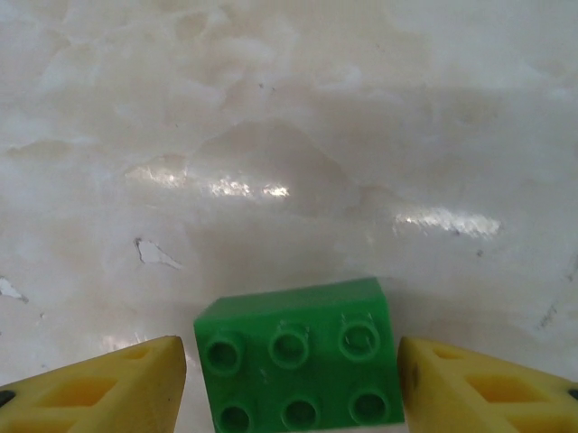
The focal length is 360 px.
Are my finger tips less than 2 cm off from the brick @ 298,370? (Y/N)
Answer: Y
